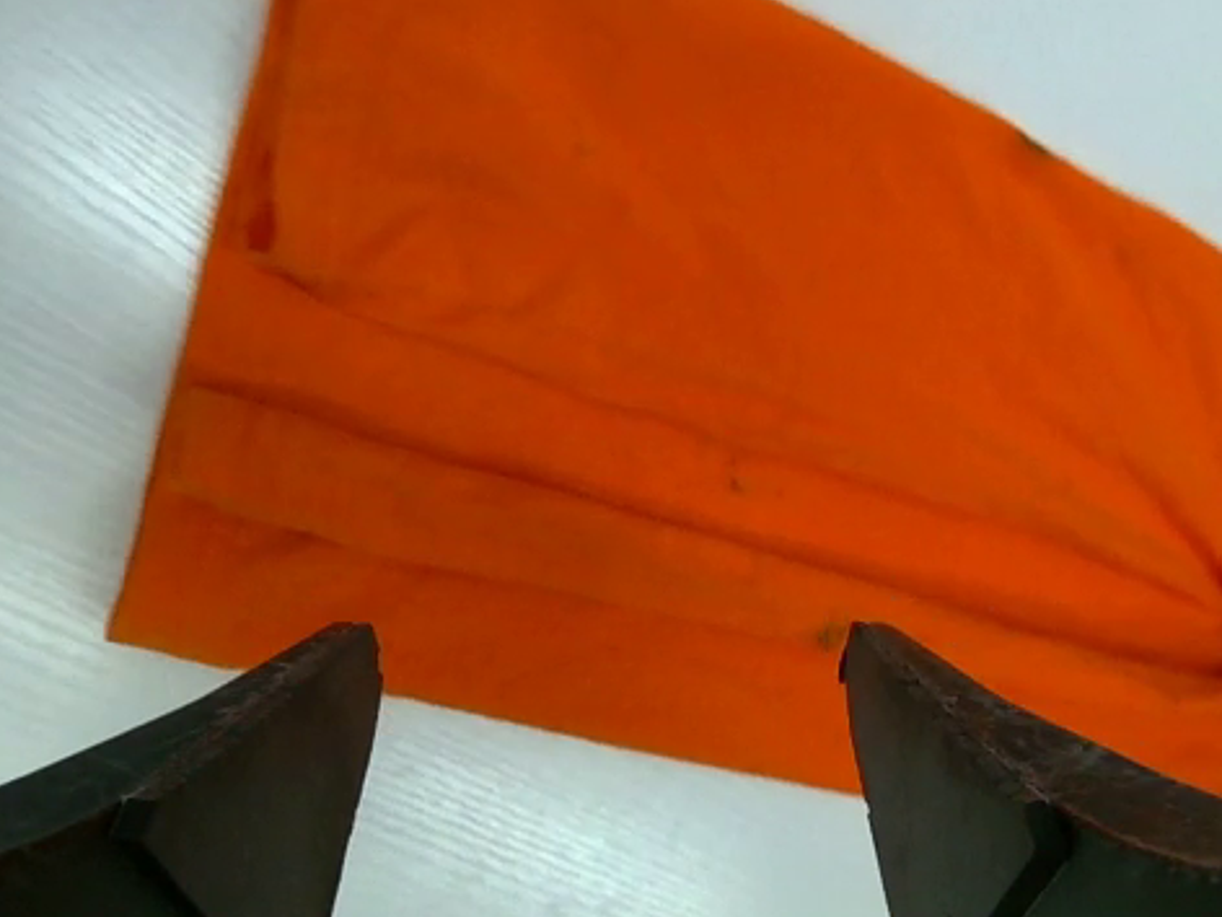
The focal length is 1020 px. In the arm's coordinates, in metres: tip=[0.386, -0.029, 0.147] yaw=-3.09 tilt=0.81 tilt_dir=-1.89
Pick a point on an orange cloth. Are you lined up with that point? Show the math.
Orange cloth: pixel (645, 343)
Spot straight below the gripper: (454, 527)
Error right in the image ≈ 0.053 m
Error up in the image ≈ 0.048 m
Image right, in the arm's axes = (cos(yaw), sin(yaw)) = (cos(-3.09), sin(-3.09)) = (-0.999, -0.052)
Image up, in the arm's axes = (-sin(yaw), cos(yaw)) = (0.052, -0.999)
Move = error right × image right + error up × image up = 0.053 × (-0.999, -0.052) + 0.048 × (0.052, -0.999) = (-0.050, -0.051) m
New position = tip + move = (0.386, -0.029) + (-0.050, -0.051) = (0.336, -0.080) m
Distance to move = √((-0.050)² + (-0.051)²) = 0.071 m
Lined up (within 0.02 m)? 0.071 ≥ 0.02, so no
